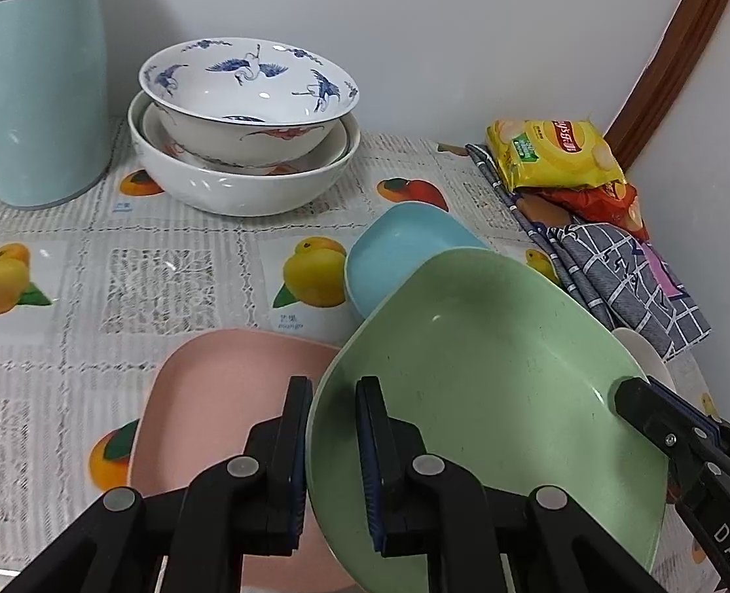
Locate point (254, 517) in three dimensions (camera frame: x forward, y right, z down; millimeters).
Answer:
(67, -21, 43)

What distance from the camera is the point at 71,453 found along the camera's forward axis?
0.166 meters

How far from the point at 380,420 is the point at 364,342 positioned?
39 millimetres

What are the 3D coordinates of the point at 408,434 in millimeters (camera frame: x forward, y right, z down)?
(94, 11, 34)

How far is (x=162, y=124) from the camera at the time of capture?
0.274 m

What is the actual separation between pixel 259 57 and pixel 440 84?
23.7 centimetres

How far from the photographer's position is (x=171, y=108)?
21.7 centimetres

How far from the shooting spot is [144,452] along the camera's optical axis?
0.167 metres

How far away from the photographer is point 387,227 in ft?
1.040

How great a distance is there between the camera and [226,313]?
250 mm

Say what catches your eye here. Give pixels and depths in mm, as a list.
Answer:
- pink plate (221,402): 213 mm
- green plate (490,389): 161 mm
- pale blue jug (31,68): 165 mm

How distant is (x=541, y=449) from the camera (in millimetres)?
154

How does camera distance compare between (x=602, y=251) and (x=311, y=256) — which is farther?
(x=602, y=251)

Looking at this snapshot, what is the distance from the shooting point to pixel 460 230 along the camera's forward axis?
335mm

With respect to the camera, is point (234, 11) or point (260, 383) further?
point (234, 11)

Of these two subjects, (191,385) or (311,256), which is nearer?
(191,385)

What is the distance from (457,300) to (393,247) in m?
0.158

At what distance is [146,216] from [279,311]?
0.135 meters
